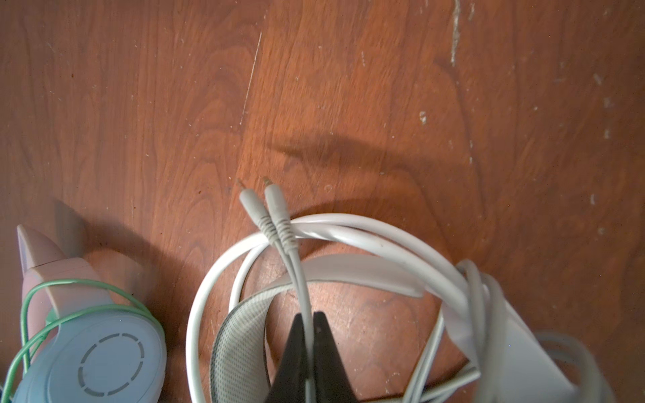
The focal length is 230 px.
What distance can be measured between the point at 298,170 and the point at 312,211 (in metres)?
0.025

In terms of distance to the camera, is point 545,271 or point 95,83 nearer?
point 545,271

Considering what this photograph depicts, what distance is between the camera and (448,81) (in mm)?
111

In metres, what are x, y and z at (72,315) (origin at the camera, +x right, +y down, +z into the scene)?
(-0.160, 0.075, 0.153)

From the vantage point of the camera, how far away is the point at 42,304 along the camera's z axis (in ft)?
0.530

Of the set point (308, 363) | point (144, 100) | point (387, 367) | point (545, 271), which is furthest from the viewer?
point (144, 100)

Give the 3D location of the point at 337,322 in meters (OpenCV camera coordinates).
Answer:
(0.018, 0.076, 0.146)

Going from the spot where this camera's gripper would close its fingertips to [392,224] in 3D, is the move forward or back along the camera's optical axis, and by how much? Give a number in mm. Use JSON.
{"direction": "forward", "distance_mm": 34}

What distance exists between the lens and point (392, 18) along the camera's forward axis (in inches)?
4.52

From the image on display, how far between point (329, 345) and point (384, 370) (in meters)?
0.096

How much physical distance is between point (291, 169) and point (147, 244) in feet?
0.480

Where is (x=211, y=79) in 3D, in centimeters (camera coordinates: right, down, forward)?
(-6.6, -7.4, 15.3)

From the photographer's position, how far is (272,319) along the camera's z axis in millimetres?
162

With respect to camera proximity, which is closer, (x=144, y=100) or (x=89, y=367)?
(x=89, y=367)

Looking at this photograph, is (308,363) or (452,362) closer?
(308,363)

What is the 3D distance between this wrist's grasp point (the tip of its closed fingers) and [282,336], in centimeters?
8.1

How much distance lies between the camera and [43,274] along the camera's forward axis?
6.71 inches

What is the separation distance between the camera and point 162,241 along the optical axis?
187 mm

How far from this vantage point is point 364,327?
0.463 feet

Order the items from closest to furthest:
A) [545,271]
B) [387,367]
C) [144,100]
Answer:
1. [545,271]
2. [387,367]
3. [144,100]

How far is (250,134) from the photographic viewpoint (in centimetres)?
14.9

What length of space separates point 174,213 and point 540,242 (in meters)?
0.227

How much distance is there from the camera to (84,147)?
0.203m

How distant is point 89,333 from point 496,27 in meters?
0.284

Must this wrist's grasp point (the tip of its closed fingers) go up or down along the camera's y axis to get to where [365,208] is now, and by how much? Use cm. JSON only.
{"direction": "up", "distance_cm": 4.4}

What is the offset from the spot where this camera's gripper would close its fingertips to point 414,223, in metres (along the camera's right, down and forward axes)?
(0.059, -0.036, 0.030)

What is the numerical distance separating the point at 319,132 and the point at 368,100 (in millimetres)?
31
